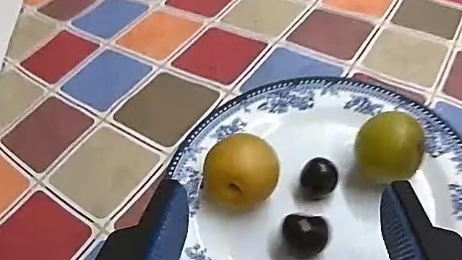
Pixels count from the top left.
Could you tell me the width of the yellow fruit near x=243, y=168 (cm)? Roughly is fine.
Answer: roughly 5 cm
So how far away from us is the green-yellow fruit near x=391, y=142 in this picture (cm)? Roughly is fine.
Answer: roughly 27 cm
